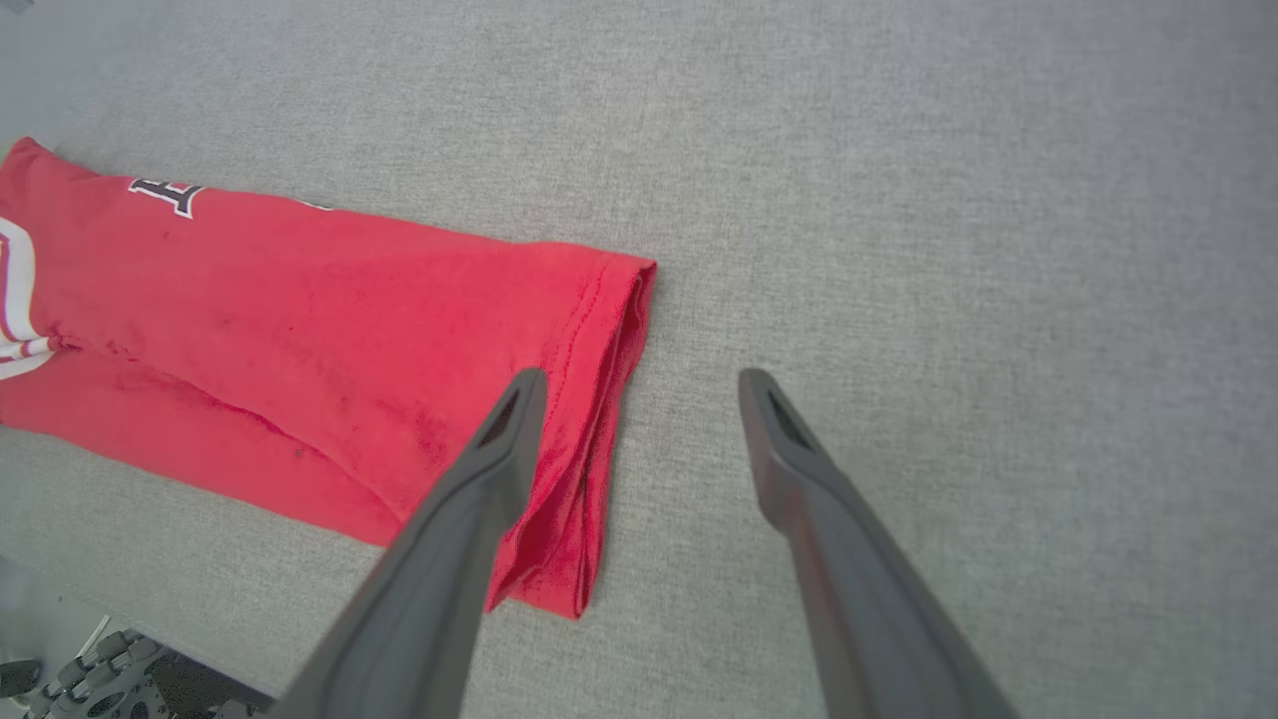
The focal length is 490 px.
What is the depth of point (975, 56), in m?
0.183
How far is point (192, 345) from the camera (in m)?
0.213
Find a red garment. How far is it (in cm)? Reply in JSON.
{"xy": [273, 346], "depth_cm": 20.6}
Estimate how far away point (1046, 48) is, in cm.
17.9
